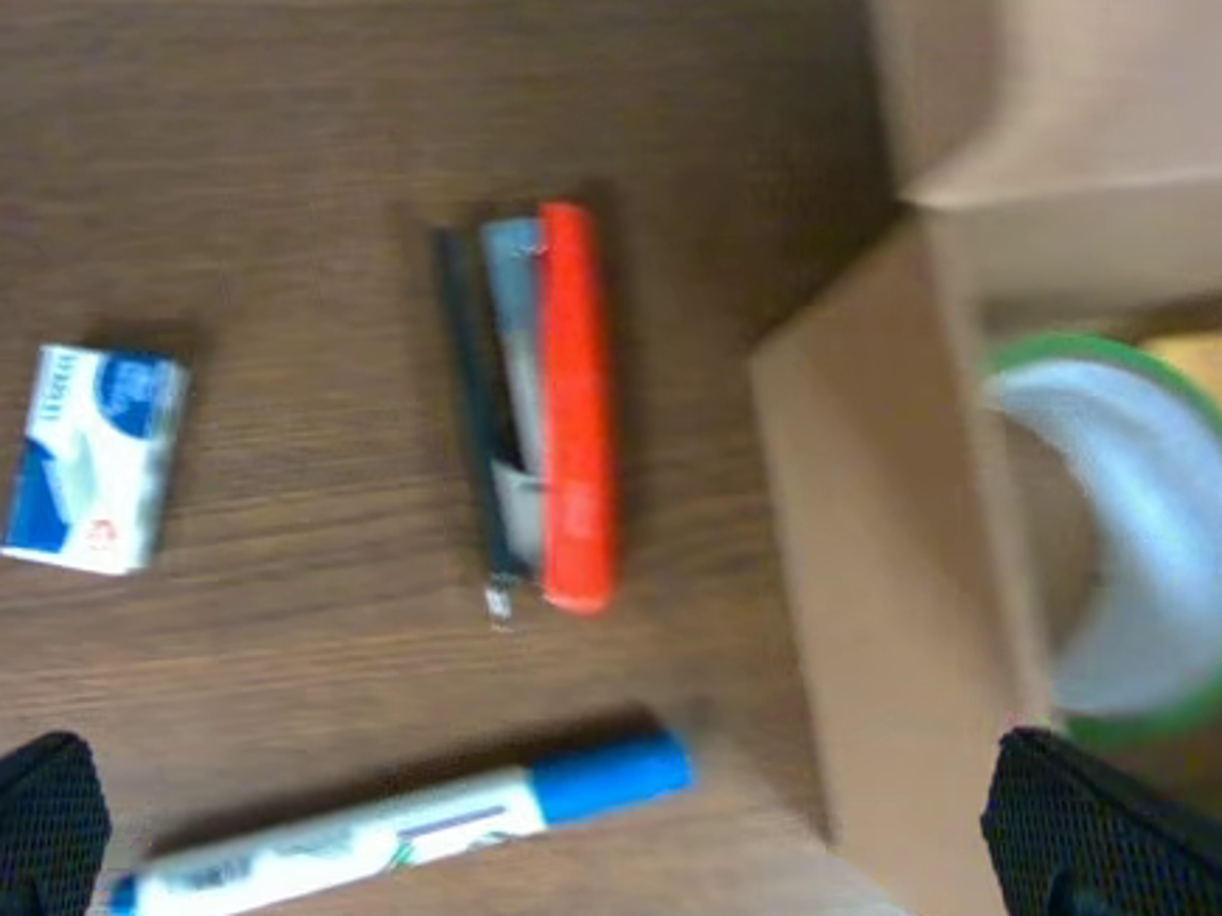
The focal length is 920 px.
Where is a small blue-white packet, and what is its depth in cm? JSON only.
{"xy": [99, 456], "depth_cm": 22.0}
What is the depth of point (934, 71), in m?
0.152
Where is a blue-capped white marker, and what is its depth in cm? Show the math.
Position in the image: (403, 827)
Edges: (106, 910), (691, 759)
Size in the image = sqrt((691 - 106)^2 + (910 - 759)^2) = 604 px
Actual size ≈ 14.1 cm
Depth = focal length * actual size / size in the image = 920 * 14.1 / 604 = 21.5 cm
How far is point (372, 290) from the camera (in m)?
0.247
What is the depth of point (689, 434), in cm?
24.8
